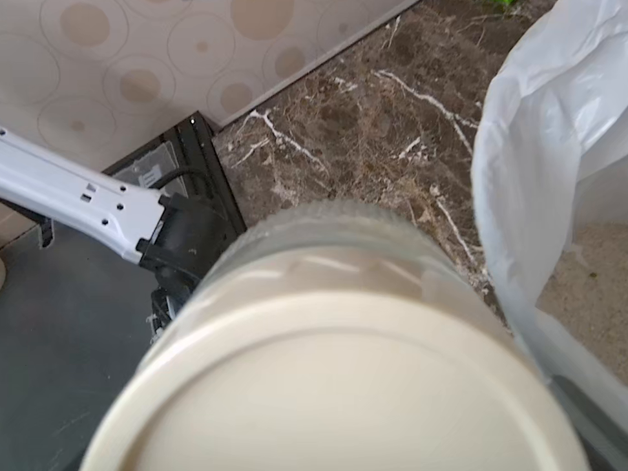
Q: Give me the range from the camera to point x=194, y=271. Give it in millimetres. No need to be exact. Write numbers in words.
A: Four hundred forty millimetres.
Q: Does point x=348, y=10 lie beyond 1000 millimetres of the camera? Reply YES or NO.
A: NO.
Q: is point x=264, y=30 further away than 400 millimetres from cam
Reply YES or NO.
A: YES.
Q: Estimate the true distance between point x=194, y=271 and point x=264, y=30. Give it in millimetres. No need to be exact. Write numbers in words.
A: Four hundred twenty millimetres.
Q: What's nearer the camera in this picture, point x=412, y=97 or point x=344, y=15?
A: Point x=412, y=97.
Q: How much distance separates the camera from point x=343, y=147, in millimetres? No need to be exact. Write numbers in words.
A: Six hundred one millimetres.
